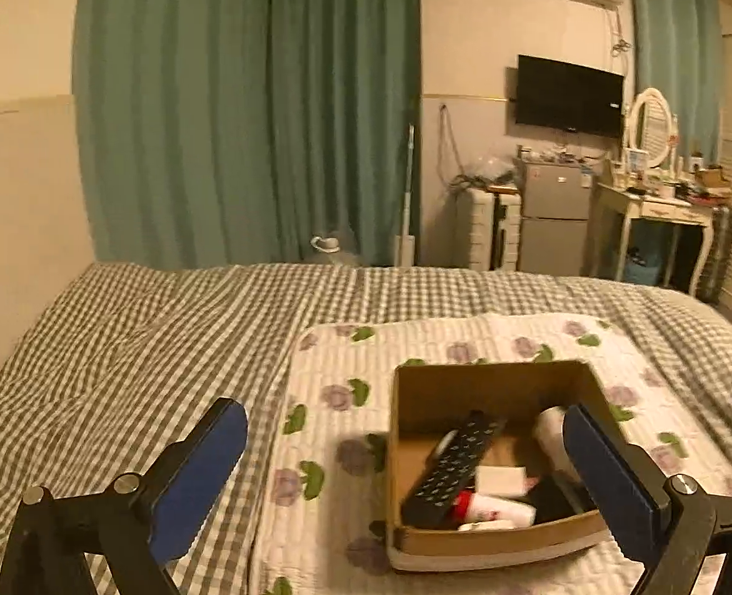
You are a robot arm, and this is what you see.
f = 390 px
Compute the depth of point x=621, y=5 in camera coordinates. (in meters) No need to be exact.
About 1.59 meters.
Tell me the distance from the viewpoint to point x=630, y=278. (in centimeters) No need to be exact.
About 193 centimeters.
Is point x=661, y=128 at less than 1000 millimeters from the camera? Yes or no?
No.
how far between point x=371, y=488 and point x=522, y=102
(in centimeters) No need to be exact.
About 228 centimeters.
